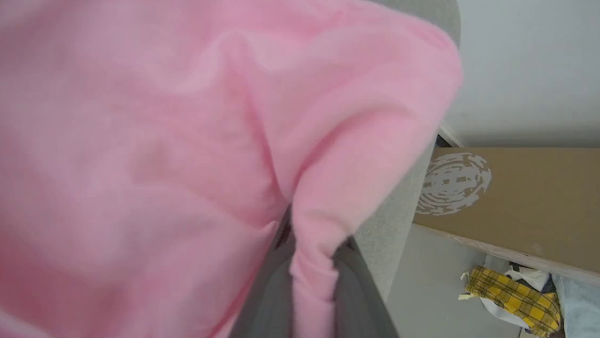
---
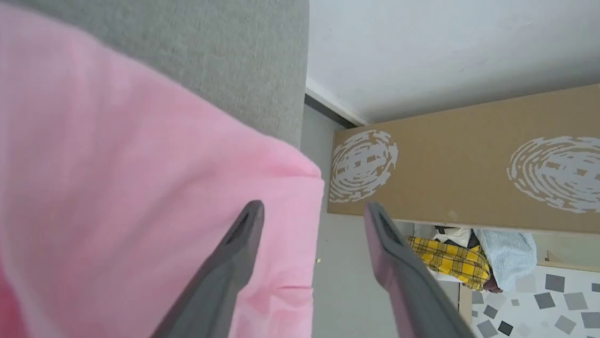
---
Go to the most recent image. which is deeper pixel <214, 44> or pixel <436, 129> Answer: As for pixel <214, 44> and pixel <436, 129>, the farther away is pixel <436, 129>.
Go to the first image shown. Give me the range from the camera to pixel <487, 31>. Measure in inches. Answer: The camera's distance to pixel <487, 31> comes out to 16.4 inches.
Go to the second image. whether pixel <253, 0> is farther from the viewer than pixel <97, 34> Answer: yes
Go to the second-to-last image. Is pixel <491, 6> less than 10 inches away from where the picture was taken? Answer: no
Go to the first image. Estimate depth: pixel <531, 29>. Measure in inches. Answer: Pixel <531, 29> appears at a camera distance of 14.9 inches.
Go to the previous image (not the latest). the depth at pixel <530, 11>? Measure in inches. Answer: The depth of pixel <530, 11> is 14.2 inches.
